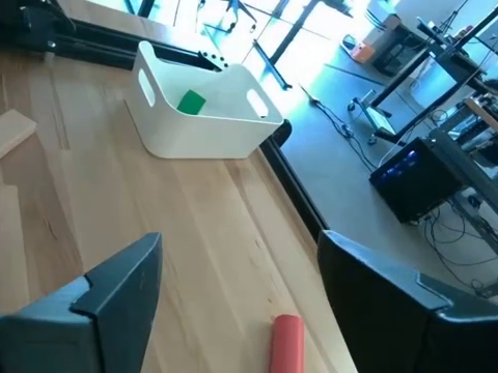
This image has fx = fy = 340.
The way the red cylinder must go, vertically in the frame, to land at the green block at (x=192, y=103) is up.
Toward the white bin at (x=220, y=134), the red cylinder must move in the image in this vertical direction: up.
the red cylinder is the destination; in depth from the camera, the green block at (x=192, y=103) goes closer
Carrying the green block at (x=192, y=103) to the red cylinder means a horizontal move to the right in the frame.
